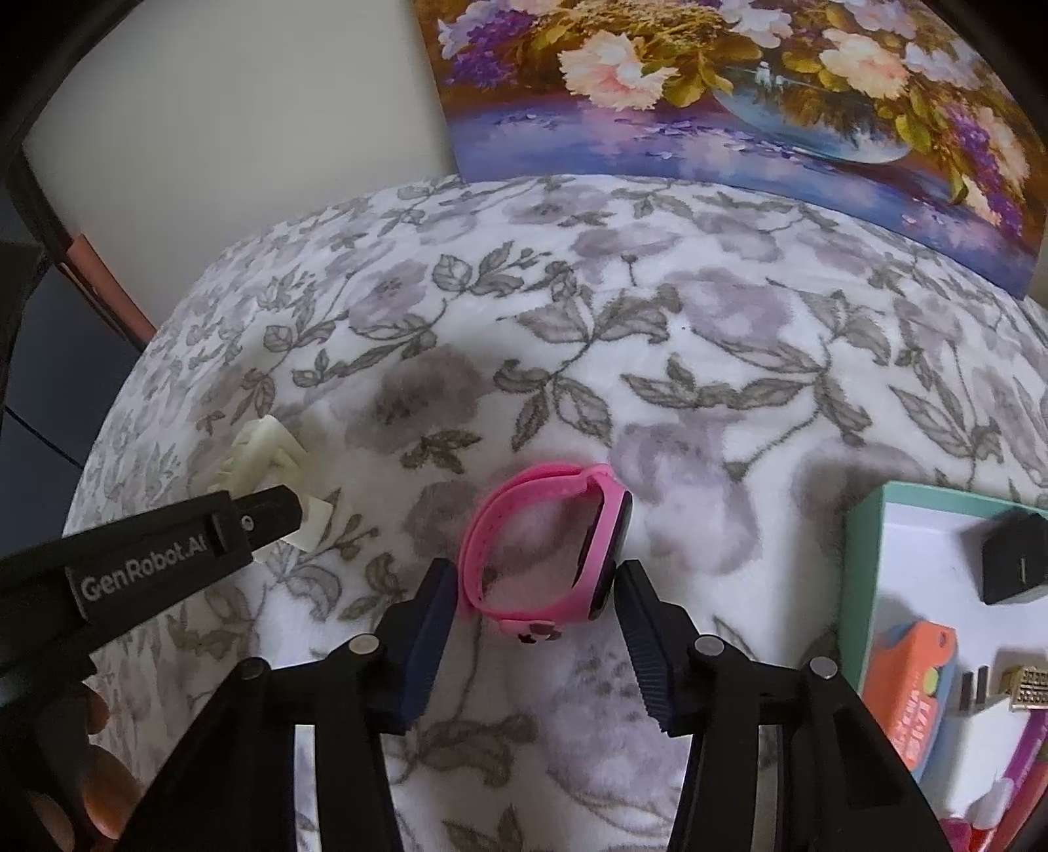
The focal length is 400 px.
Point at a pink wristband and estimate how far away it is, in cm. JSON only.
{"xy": [555, 480], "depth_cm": 13.3}
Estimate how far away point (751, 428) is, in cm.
14.5
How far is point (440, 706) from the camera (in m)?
0.12
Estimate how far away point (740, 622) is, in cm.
11.6
